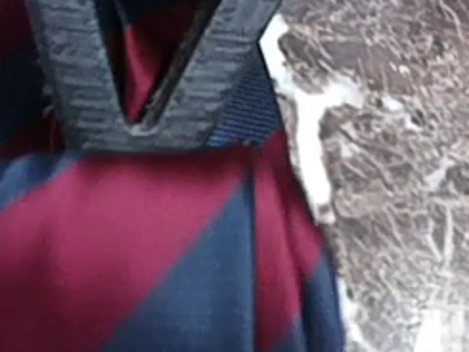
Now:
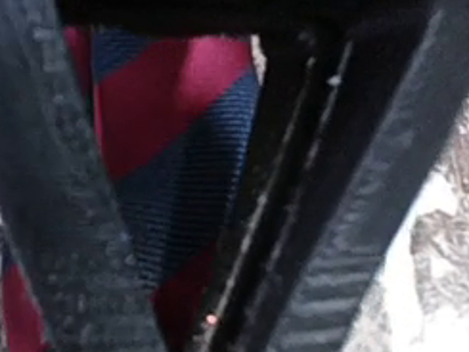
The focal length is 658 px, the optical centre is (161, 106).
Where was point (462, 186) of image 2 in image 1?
[368, 86]
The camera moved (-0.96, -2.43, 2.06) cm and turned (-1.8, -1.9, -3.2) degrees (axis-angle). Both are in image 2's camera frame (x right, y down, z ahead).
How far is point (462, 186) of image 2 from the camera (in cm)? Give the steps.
In image 1: (368, 86)
Lens distortion: too large to triangulate
Estimated depth ≈ 13.2 cm
